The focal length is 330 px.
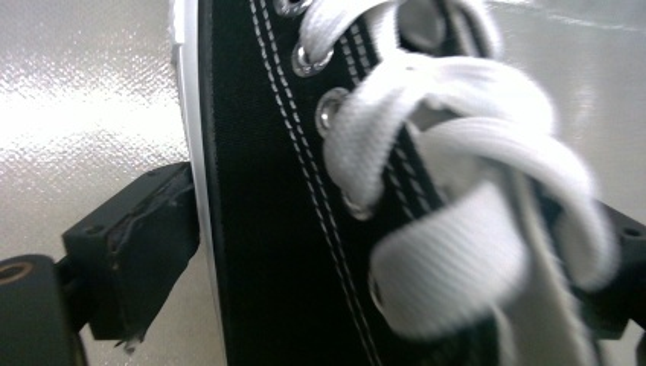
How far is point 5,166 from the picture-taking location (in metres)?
0.220

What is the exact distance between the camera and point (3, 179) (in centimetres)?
21.9

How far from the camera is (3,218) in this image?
0.219 m
